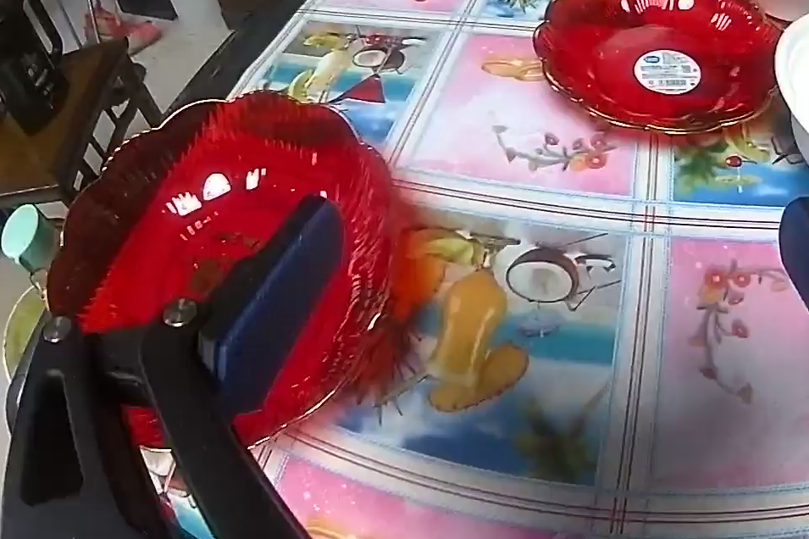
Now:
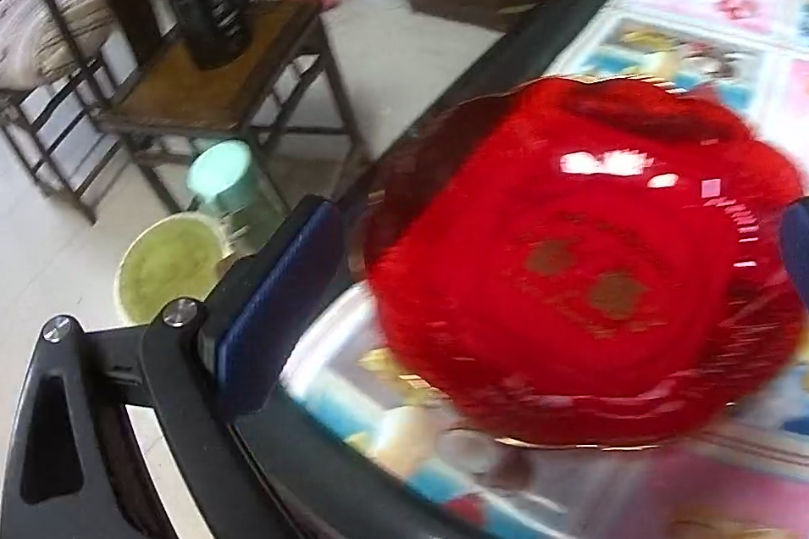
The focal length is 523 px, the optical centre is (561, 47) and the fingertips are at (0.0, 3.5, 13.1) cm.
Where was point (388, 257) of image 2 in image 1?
[92, 301]
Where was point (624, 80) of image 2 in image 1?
[256, 93]
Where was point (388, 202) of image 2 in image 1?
[79, 251]
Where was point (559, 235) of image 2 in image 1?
[214, 257]
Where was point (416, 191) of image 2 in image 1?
[100, 235]
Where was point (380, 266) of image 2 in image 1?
[87, 311]
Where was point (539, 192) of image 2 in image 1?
[194, 219]
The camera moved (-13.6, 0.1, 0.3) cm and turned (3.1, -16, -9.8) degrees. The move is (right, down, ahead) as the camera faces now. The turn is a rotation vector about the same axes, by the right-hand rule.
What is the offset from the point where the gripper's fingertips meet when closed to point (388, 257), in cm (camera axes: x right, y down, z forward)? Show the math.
Match in image 1: (92, 301)
Lens distortion: too large to triangulate
Estimated depth: about 23.9 cm
Right of the camera: about -8.8 cm
Down from the camera: about 10.6 cm
From the fingertips = (right, down, depth) - fingertips = (-8.8, 10.6, 23.9) - (0.0, 3.5, 13.1) = (-8.8, 7.1, 10.8) cm
Between the fingers? no
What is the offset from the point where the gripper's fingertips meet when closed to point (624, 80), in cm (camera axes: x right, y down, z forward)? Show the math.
Match in image 1: (256, 93)
Lens distortion: too large to triangulate
Estimated depth: about 34.4 cm
Right of the camera = (x - centre x) * depth / focal length = (624 - 561) * 34.4 / 523 = 4.1 cm
Down from the camera = (y - centre y) * depth / focal length = (80 - 47) * 34.4 / 523 = 2.2 cm
From the fingertips = (right, down, depth) - fingertips = (4.1, 2.2, 34.4) - (0.0, 3.5, 13.1) = (4.1, -1.3, 21.3) cm
Between the fingers? no
